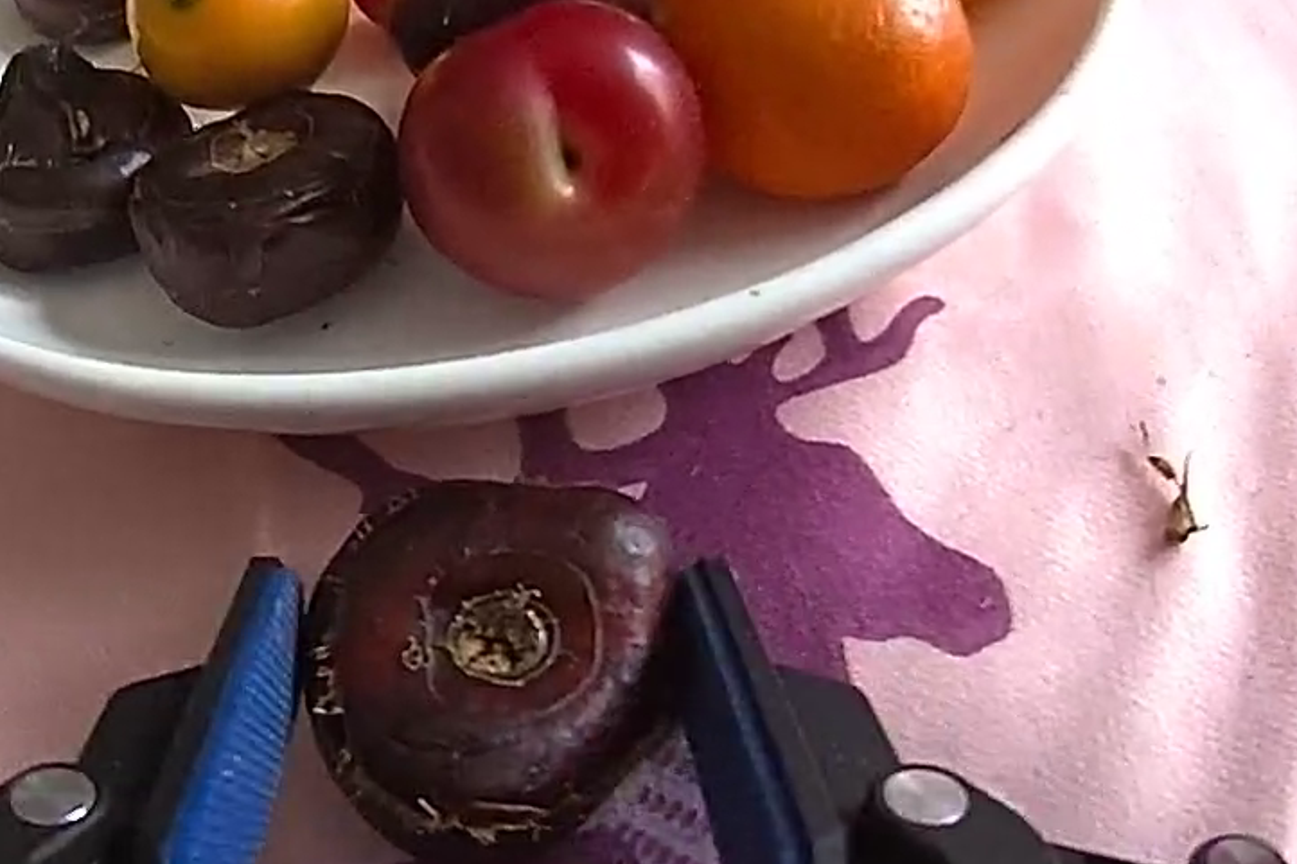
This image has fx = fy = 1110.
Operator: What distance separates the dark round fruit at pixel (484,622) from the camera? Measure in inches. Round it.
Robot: 5 inches.
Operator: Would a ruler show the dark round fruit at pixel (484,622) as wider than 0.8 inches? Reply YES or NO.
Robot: YES.
